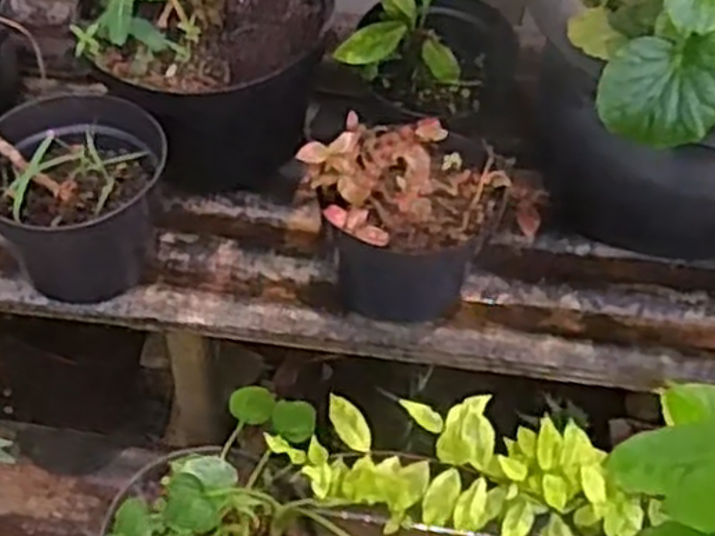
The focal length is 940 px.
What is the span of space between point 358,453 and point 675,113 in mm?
374

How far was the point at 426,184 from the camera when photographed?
0.921 meters

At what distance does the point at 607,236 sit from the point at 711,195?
0.534 ft

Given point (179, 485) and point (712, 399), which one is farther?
point (179, 485)

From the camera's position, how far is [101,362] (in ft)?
5.925

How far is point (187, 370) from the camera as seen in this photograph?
3.428 ft

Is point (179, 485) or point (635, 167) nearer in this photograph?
point (179, 485)

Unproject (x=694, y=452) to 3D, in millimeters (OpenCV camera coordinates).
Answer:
(210, 117, 635)

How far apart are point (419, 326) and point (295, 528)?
0.813 feet

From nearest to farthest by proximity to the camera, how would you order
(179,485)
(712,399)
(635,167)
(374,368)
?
(712,399), (179,485), (635,167), (374,368)

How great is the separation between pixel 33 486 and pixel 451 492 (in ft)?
1.867

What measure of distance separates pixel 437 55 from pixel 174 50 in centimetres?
27.5

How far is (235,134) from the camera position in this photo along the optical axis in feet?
3.464

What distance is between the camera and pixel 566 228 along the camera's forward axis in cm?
105.4

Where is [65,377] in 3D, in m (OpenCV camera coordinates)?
(-0.574, 0.216, 1.797)

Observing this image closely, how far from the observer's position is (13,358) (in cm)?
181.7

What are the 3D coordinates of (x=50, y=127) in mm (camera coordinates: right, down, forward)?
(-308, -141, 915)

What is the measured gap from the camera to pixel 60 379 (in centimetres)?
179.9

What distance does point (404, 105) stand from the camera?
3.539 ft

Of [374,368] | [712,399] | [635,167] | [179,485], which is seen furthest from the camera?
[374,368]

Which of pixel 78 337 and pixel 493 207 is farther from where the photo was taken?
pixel 78 337

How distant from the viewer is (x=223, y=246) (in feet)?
3.319

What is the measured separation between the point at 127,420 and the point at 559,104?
3.687 feet
